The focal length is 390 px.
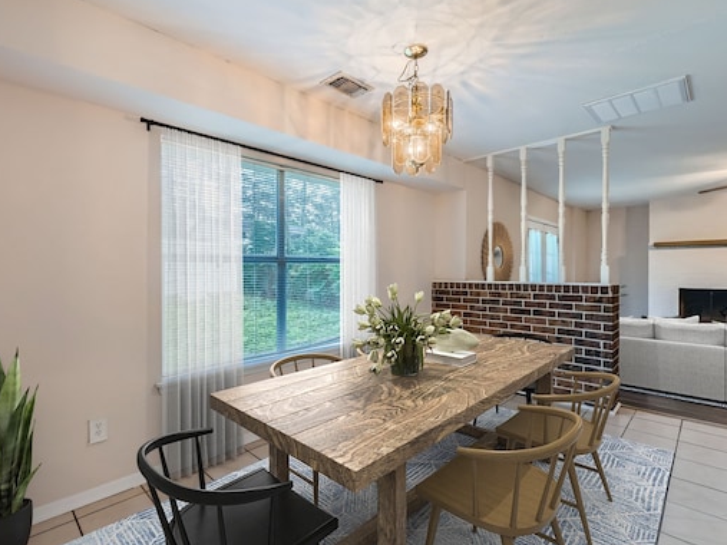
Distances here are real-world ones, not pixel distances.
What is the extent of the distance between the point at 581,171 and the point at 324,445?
4756mm

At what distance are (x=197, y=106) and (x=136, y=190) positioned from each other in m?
0.63

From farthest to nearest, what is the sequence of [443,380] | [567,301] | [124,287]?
[567,301]
[124,287]
[443,380]

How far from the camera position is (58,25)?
5.86 ft

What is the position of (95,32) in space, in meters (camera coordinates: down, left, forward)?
(-1.16, 1.29, 1.89)

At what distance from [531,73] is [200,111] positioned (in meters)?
2.06

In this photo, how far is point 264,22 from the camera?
198 cm

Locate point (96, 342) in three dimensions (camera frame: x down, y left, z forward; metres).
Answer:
(0.39, 1.50, 2.23)

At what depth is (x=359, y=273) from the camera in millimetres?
3641

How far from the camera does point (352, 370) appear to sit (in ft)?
6.90

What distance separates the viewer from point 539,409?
1.63m

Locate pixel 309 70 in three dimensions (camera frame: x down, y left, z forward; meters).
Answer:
(-1.28, 0.34, 2.45)

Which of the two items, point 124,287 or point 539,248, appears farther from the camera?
point 539,248

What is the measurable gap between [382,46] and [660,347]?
379 centimetres

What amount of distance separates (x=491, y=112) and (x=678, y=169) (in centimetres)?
317

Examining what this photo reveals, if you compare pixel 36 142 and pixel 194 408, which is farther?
pixel 194 408

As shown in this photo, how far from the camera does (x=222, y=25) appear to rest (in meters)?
2.02

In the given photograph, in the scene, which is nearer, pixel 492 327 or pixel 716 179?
pixel 492 327

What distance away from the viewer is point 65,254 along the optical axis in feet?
6.95

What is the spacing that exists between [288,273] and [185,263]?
3.03 ft

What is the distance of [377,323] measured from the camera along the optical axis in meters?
1.98

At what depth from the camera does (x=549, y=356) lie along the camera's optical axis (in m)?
2.34

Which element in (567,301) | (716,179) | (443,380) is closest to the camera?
(443,380)
